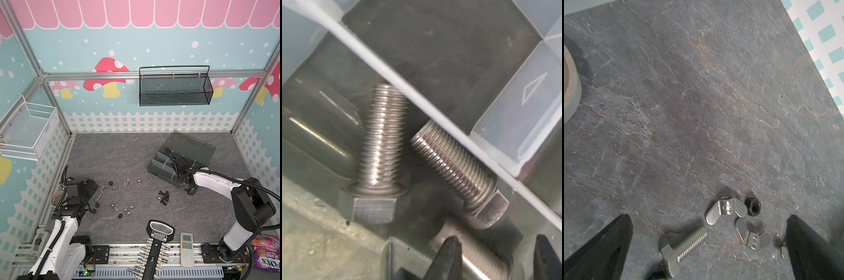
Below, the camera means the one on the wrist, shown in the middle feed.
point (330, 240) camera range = 5 inches.
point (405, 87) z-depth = 3 inches.
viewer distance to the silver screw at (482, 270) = 5 inches.
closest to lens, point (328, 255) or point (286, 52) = Point (286, 52).
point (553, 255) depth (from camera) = 3 inches.
